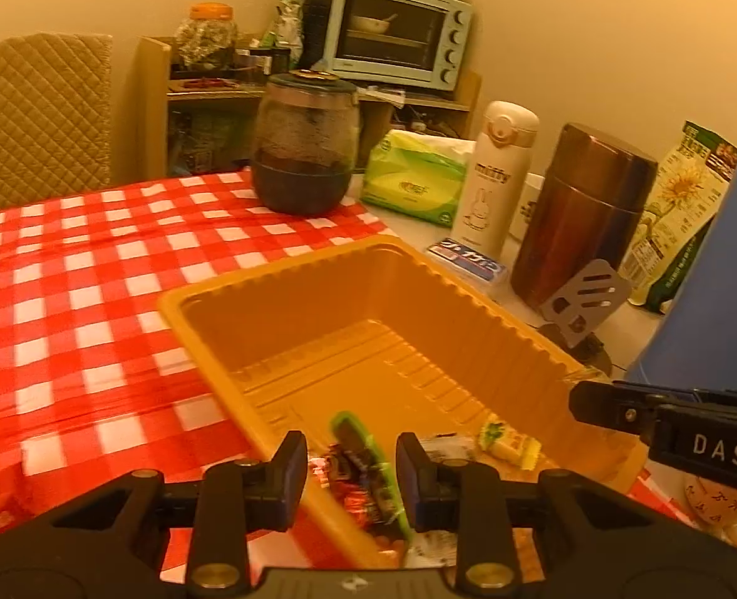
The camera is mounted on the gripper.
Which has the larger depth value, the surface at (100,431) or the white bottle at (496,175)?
The white bottle at (496,175)
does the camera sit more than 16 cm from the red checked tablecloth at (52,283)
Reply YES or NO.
YES
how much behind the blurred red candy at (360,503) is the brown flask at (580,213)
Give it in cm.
Approx. 19.3 cm
